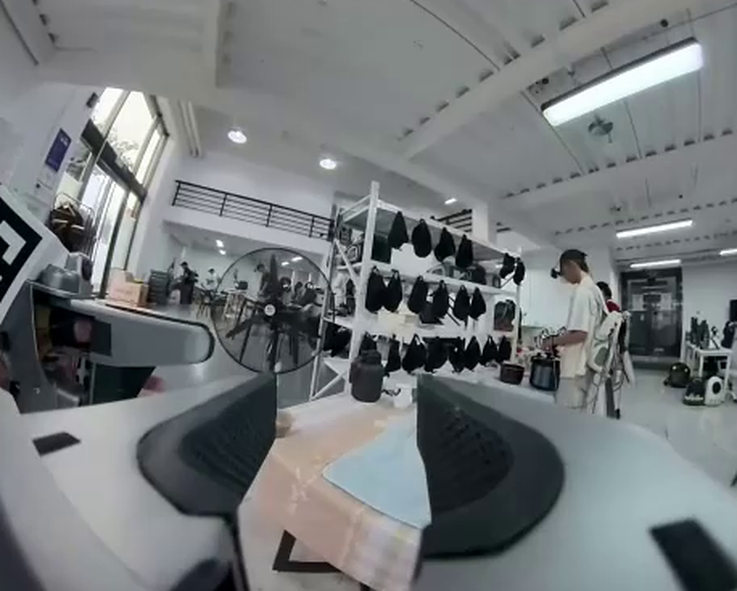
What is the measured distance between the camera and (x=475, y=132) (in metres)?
2.027

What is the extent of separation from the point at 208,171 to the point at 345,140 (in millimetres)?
5740

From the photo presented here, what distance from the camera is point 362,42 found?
114.5 cm

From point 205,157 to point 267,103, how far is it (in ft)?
18.503

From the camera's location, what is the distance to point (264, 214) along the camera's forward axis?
6.332 m

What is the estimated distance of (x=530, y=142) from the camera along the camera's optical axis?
6.555 ft

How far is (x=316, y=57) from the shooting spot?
1268mm

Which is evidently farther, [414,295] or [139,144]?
[139,144]

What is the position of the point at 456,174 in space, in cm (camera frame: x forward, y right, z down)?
(273.6, 113.4, -147.2)

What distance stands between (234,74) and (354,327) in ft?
7.670

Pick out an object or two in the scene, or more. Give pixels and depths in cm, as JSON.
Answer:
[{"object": "towel", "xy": [385, 474], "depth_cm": 57.6}]

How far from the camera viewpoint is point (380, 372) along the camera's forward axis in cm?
109.7

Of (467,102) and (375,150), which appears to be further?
(375,150)

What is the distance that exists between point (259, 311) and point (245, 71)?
2001mm

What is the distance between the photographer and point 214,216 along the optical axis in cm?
563.9

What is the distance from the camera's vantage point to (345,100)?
1747 mm

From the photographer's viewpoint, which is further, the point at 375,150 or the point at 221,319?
the point at 375,150

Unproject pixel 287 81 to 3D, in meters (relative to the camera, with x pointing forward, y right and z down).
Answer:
(1.496, -0.663, -1.807)
